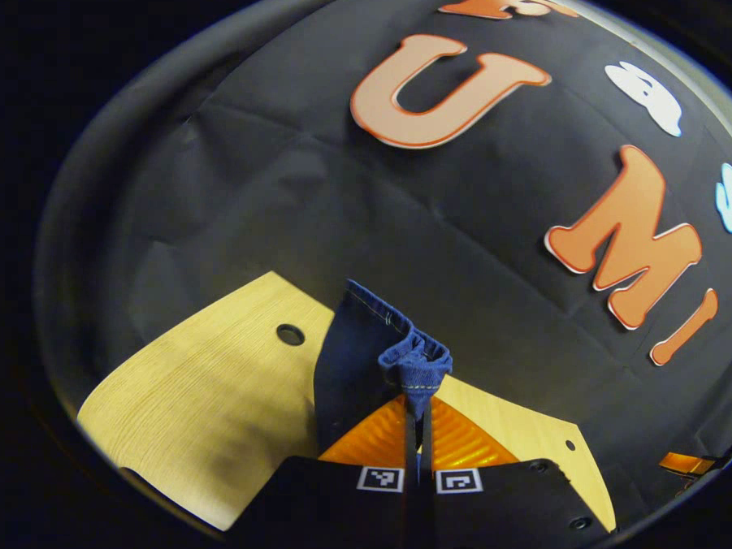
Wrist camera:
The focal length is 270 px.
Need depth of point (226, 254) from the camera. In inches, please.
23.0 inches
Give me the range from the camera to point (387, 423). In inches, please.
3.8 inches
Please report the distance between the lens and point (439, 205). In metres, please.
0.389 metres
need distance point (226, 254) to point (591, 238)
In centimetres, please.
77.3 centimetres
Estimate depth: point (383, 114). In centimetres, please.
35.2 centimetres
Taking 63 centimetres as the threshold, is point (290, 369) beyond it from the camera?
nope
